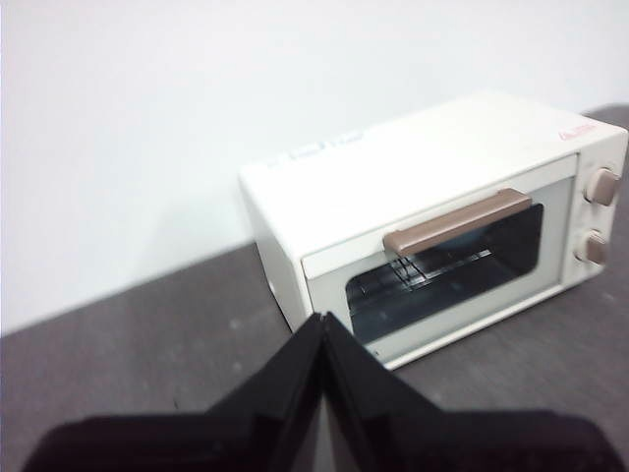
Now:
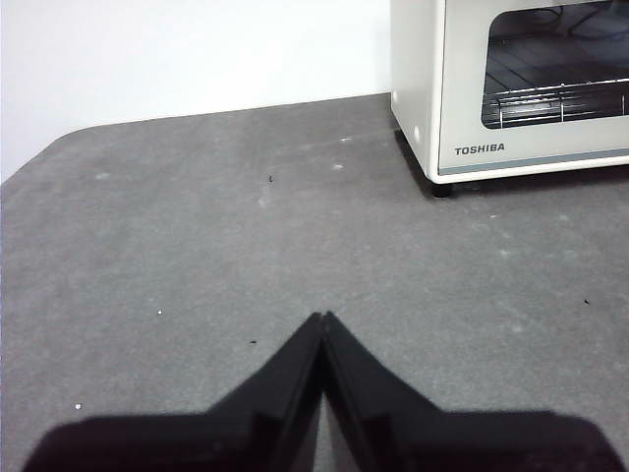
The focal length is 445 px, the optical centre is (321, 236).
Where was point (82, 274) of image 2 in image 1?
out of view
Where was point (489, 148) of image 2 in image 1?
hidden
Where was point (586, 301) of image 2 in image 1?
out of view
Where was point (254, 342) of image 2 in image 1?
out of view
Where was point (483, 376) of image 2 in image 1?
out of view
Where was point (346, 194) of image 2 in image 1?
hidden
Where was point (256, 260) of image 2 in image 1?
out of view
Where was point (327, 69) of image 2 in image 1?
[194, 239]
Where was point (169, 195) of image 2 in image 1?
hidden
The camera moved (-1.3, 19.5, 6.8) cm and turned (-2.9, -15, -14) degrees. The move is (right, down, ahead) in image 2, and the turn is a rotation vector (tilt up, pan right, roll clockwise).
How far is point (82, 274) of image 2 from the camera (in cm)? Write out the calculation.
Same point in image 1: out of view, so can't triangulate
Depth by eye ~ 37.0 cm
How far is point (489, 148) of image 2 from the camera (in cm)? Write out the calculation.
Same point in image 1: hidden, so can't triangulate
Depth by eye ~ 37.7 cm
